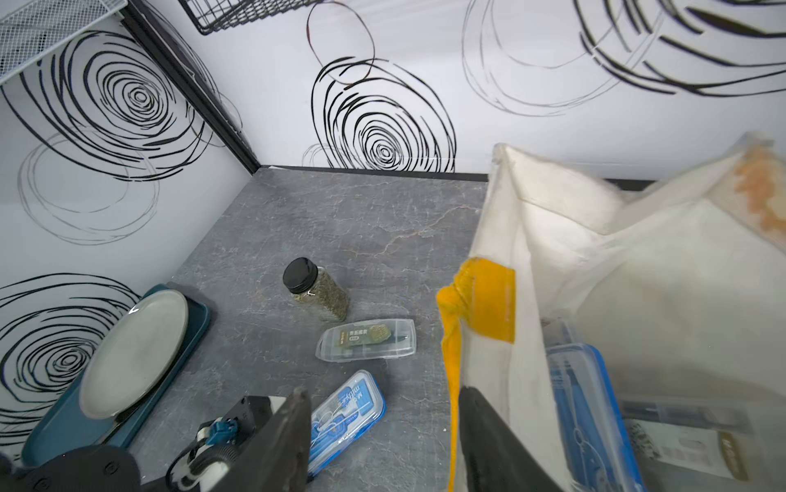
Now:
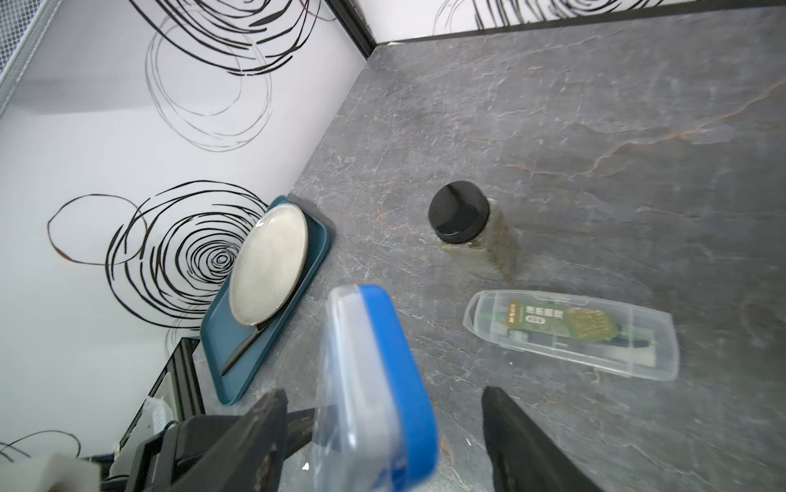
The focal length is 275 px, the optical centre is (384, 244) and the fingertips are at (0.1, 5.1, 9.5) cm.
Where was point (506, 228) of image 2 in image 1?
[335, 285]
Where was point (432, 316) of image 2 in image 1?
[296, 357]
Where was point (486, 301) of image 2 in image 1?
[329, 335]
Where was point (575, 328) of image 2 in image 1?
[373, 337]
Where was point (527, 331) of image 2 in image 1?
[351, 347]
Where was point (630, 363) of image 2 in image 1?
[397, 350]
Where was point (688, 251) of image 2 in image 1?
[421, 288]
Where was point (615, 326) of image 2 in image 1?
[390, 331]
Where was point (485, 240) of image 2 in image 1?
[318, 291]
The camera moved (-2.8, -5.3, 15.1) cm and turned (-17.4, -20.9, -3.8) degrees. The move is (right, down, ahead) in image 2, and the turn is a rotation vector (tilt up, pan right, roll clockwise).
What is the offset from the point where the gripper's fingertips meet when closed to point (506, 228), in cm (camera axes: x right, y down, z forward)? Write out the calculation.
Match in image 1: (335, 285)
Lens distortion: small
Without the rotation = (335, 285) rotated by (17.4, 20.9, 3.8) degrees = (437, 200)
Disparity in x = 437 − 506 = -69 px
Pixels from centre = 437 − 384 = 53 px
Depth = (focal length × move right − pixels from centre × move ahead) ÷ disparity = (275 × (-2.8) − 53 × 15.1) ÷ (-69) = (-770 − 800.3) ÷ (-69) = -1570.3 ÷ (-69) = 22.8 cm
Right of the camera = (x − centre x) × depth ÷ focal length = (506 − 384) × 22.8 ÷ 275 = 10.1 cm
Down from the camera = (y − centre y) × depth ÷ focal length = (228 − 244) × 22.8 ÷ 275 = -1.3 cm
From the fingertips = (right, down, depth) − fingertips = (10.1, -1.3, 22.8) − (0.1, 5.1, 9.5) = (10.0, -6.4, 13.3) cm
Between the fingers? no
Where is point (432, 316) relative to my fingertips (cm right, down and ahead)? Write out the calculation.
Match in image 1: (296, 357)
Lens distortion: small, but non-square pixels can throw off triangulation
Estimated depth ≈ 29.1 cm
Right of the camera ≈ 5.1 cm
Down from the camera ≈ 7.1 cm
From the fingertips = (right, down, depth) − fingertips = (5.1, 7.1, 29.1) − (0.1, 5.1, 9.5) = (5.0, 2.0, 19.6) cm
Between the fingers? no
